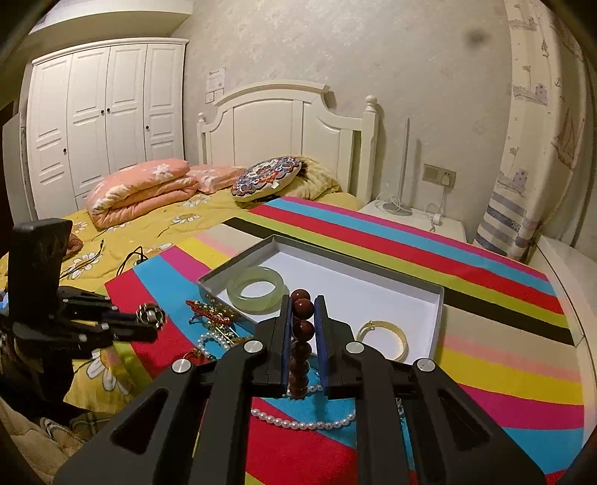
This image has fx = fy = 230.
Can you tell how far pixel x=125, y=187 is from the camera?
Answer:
94.1 centimetres.
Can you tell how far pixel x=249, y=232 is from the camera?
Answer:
48.7 centimetres.
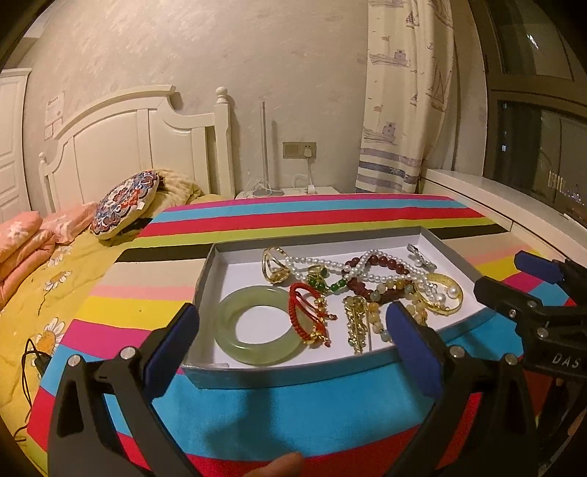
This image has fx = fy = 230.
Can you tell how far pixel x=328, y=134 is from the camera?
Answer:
108.6 centimetres.
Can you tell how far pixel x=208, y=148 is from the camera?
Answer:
102.3 centimetres.
